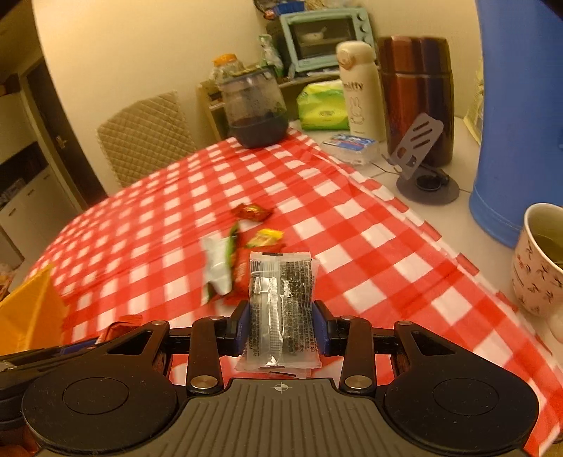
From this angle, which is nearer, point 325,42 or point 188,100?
point 325,42

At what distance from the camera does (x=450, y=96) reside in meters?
0.267

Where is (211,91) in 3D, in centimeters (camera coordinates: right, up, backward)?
(-32.1, 69.5, -103.2)

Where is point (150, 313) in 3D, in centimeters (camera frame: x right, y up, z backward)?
(-14.6, -7.8, -25.9)

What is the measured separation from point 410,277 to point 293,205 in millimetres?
177

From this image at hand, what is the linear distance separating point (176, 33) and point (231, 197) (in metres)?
1.222

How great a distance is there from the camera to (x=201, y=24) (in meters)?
0.948

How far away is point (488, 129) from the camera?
0.605ft

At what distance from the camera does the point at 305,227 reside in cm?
30.0

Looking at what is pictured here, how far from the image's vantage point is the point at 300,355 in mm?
126

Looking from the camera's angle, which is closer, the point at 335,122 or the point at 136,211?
the point at 136,211

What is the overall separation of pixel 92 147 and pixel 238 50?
37.62 inches

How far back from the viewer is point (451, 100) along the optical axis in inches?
10.67

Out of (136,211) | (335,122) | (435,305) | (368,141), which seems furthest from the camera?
(335,122)

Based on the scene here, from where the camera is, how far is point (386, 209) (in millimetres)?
285

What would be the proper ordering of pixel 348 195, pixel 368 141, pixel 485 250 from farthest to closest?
pixel 368 141 > pixel 348 195 > pixel 485 250

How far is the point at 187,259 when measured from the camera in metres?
0.311

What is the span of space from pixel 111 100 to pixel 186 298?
53.65 inches

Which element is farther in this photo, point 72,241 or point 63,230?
point 63,230

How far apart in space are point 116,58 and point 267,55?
79.5cm

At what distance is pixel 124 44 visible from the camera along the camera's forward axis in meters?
0.867

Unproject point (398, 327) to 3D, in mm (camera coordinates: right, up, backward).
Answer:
(42, -30, -85)

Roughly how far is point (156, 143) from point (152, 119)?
0.384 ft
